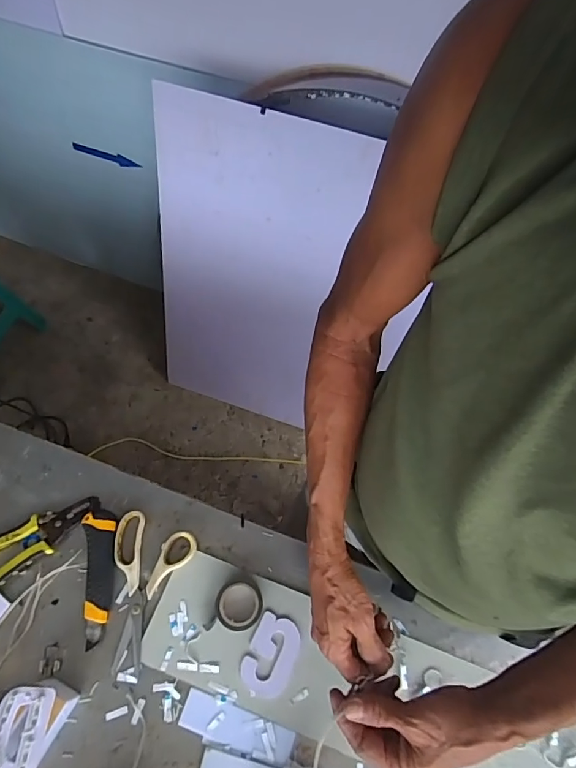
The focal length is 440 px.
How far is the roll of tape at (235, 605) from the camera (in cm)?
55.7
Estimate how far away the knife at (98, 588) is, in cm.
57.5
